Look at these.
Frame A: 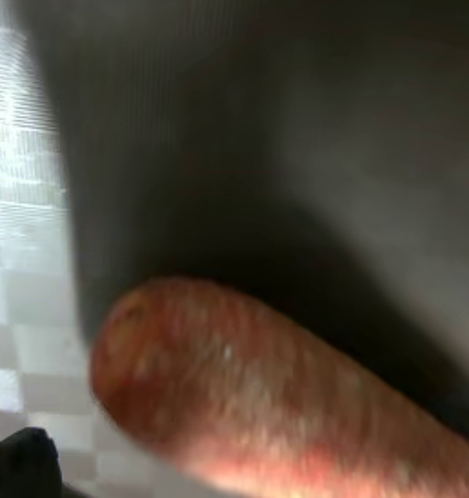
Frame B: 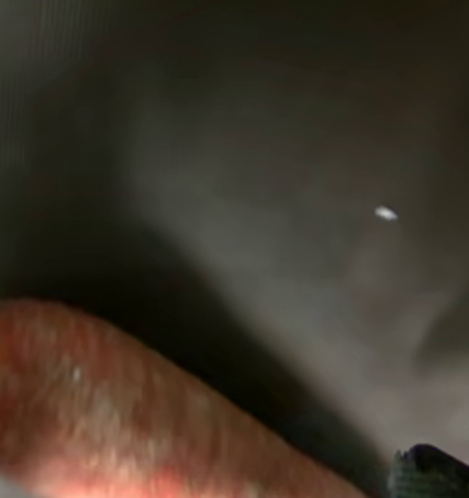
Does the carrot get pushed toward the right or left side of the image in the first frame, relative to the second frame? right
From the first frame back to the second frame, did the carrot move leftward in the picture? yes
